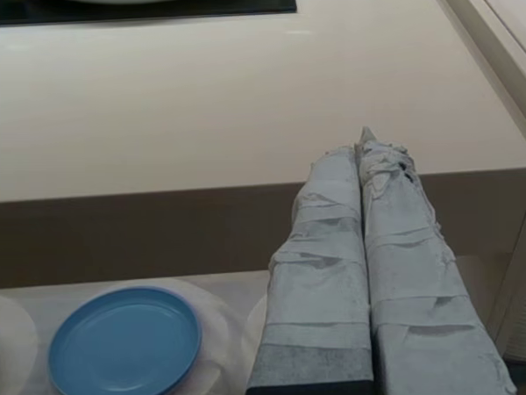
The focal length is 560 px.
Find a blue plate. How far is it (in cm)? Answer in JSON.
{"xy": [124, 349], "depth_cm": 73.6}
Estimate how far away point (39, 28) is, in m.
0.551
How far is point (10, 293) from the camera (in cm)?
80.5
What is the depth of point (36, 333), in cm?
76.0
